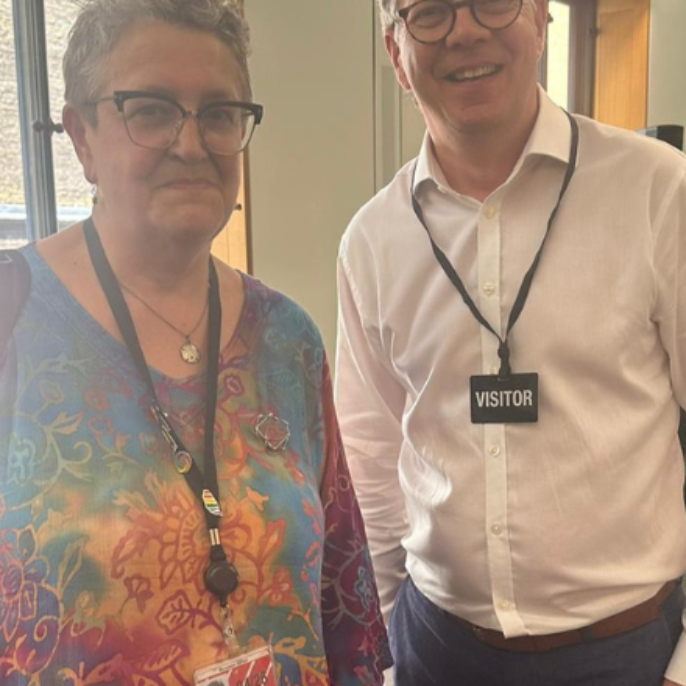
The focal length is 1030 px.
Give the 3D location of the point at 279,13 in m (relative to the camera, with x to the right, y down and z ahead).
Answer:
(-0.24, -1.27, 4.13)

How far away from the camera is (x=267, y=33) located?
4.10 meters

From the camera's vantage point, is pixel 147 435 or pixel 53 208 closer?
pixel 147 435

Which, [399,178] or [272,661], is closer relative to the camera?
[272,661]

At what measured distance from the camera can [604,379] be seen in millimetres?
1262

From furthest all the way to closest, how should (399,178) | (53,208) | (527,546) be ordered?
(53,208)
(399,178)
(527,546)

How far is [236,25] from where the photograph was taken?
1103 mm

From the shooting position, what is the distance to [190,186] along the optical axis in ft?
3.41

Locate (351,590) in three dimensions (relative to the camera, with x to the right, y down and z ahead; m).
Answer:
(0.01, 0.29, 1.20)

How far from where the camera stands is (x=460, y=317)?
4.38 ft

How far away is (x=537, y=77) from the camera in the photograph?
1.34 metres

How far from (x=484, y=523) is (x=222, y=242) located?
3009 mm

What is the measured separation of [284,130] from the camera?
166 inches

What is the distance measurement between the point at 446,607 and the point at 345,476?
27 centimetres

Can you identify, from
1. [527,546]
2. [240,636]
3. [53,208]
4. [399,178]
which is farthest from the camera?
[53,208]

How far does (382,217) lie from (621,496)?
52 centimetres

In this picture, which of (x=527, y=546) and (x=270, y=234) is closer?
(x=527, y=546)

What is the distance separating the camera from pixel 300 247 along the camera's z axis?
431cm

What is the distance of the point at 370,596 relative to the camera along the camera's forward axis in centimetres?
121

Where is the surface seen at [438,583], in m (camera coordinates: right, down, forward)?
(0.13, 0.32, 1.36)

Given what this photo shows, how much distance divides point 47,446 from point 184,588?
0.18 m

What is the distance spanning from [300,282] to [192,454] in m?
3.29

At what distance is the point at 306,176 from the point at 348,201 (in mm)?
256
